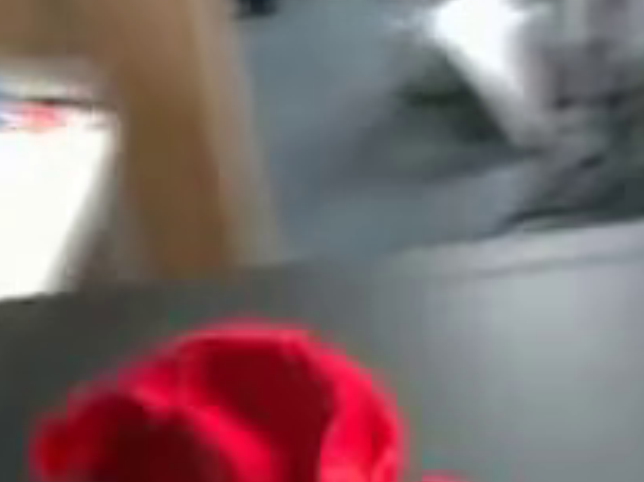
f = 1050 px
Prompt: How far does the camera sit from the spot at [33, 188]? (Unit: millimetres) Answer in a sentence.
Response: It's 865 millimetres away.

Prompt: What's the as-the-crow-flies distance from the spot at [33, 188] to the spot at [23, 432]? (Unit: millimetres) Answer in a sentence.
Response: It's about 410 millimetres.

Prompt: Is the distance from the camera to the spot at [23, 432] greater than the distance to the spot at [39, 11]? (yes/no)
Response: no

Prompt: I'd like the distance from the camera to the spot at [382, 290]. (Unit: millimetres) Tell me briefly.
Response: Maybe 586 millimetres.

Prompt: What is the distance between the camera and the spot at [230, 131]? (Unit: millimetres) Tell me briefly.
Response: 1050 millimetres or so.

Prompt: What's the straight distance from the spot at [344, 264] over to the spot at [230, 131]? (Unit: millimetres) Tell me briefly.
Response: Roughly 456 millimetres in a straight line.

